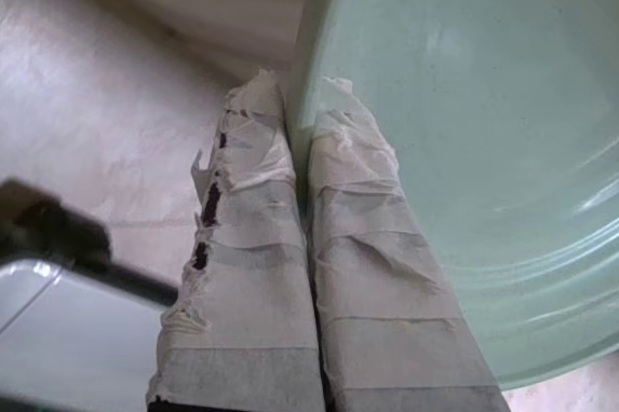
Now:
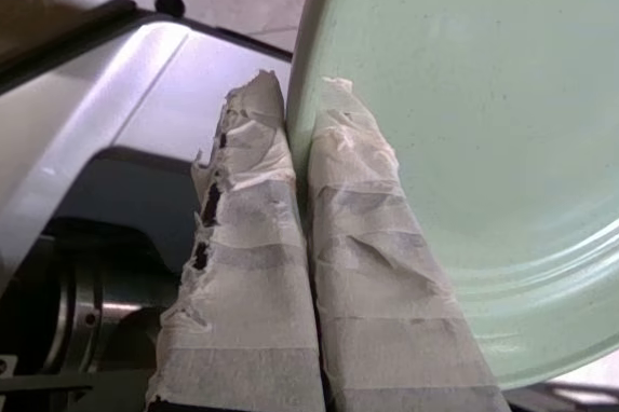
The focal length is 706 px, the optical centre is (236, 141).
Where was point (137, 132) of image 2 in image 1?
out of view
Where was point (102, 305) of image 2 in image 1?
out of view
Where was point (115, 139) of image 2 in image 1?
out of view
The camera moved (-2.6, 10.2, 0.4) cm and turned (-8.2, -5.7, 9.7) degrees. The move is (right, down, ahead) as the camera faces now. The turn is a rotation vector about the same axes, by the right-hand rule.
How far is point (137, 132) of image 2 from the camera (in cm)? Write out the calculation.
Match in image 1: out of view, so can't triangulate
Estimated depth: about 44.8 cm
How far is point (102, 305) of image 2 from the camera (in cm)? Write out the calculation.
Match in image 1: out of view, so can't triangulate
Estimated depth: about 52.3 cm
